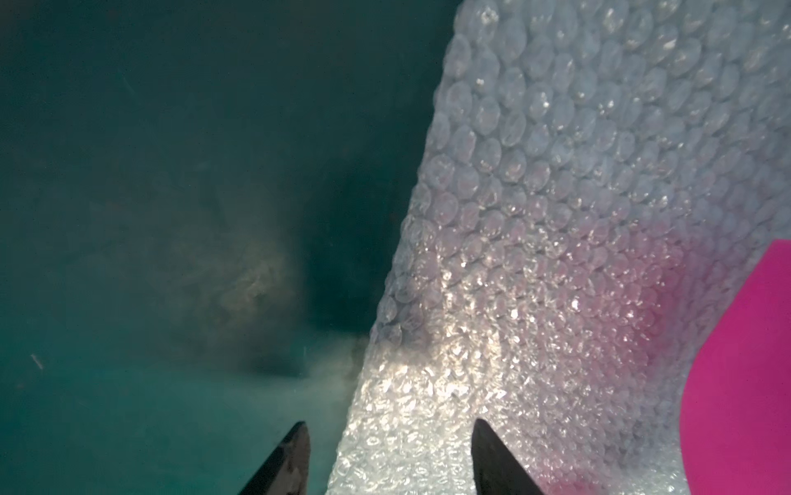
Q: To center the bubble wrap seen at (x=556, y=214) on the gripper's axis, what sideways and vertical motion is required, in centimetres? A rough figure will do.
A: Right by 6 centimetres, then up by 5 centimetres
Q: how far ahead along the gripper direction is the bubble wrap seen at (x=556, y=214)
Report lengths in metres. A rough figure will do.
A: Around 0.03 metres
